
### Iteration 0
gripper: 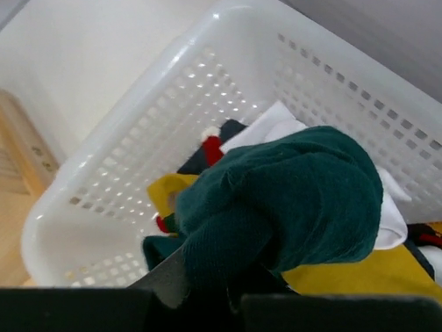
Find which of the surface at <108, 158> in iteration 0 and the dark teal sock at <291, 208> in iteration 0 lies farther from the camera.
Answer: the surface at <108, 158> in iteration 0

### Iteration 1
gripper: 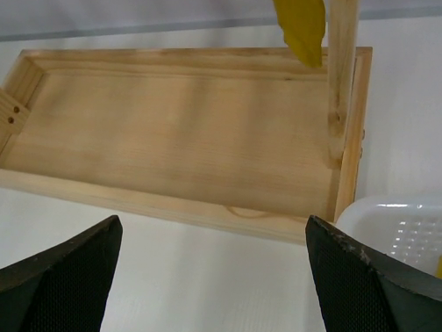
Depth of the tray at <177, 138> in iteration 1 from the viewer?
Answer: 482 mm

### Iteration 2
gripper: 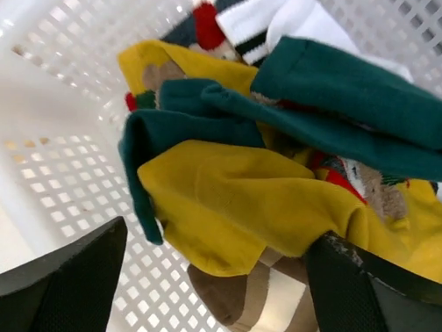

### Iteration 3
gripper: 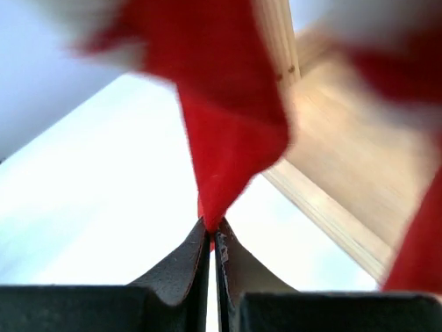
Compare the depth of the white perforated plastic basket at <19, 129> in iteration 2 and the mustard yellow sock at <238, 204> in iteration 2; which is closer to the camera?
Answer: the mustard yellow sock

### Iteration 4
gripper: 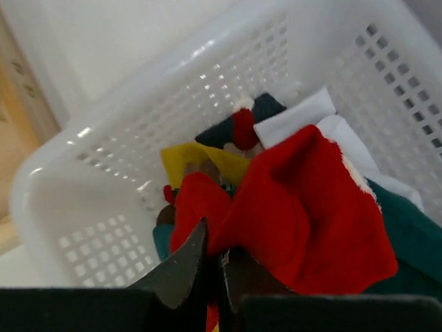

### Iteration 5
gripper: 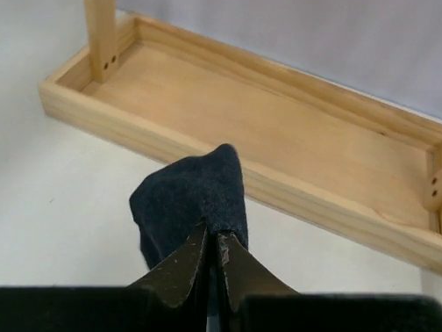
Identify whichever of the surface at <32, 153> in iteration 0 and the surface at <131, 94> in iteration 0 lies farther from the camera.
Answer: the surface at <32, 153> in iteration 0
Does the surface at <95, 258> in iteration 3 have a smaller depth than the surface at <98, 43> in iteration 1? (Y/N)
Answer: Y
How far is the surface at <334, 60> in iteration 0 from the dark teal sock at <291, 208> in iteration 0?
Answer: 157 mm
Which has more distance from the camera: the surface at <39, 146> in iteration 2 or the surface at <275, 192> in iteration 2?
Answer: the surface at <39, 146> in iteration 2
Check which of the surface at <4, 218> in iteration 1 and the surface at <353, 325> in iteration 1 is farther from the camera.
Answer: the surface at <4, 218> in iteration 1
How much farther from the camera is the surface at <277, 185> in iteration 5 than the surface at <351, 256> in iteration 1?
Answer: 305 mm
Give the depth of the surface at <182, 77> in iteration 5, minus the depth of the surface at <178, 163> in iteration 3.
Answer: 98 mm
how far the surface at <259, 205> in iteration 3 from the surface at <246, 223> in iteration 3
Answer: 26 mm
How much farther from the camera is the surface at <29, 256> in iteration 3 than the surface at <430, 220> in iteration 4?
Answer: 254 mm
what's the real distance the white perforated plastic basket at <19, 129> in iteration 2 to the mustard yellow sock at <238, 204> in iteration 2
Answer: 159 mm
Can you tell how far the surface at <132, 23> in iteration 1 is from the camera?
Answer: 645 mm
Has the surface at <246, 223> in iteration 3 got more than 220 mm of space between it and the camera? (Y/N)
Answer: Y
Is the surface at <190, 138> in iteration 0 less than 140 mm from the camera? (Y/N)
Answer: N
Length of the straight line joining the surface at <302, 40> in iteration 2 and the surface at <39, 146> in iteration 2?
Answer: 173 mm
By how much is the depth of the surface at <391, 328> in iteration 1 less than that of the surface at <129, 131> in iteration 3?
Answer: 465 mm
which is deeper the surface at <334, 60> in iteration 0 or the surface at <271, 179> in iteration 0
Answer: the surface at <334, 60> in iteration 0
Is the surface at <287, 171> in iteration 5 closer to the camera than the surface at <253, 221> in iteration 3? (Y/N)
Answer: N
